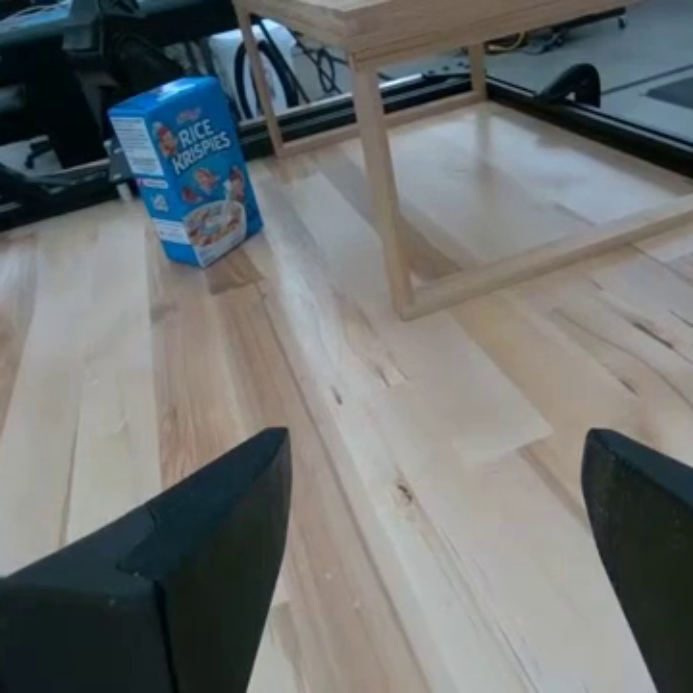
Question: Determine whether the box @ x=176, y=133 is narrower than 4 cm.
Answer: No.

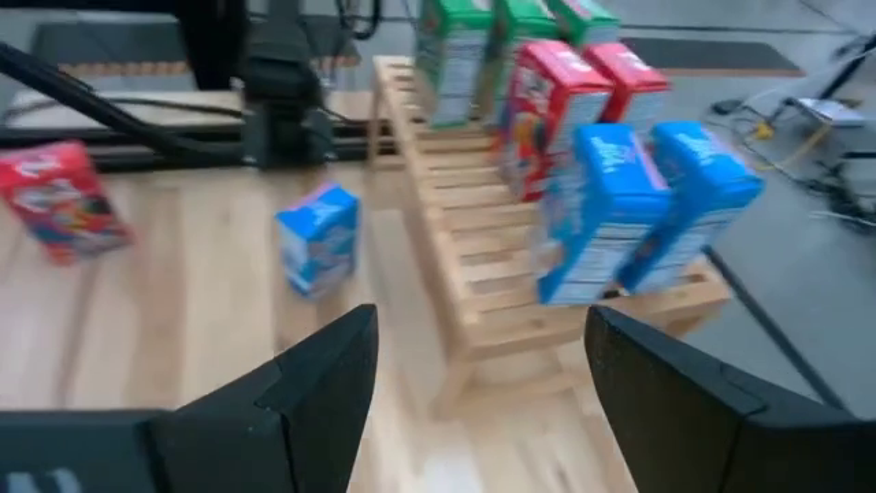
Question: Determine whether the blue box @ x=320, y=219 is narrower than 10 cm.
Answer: Yes.

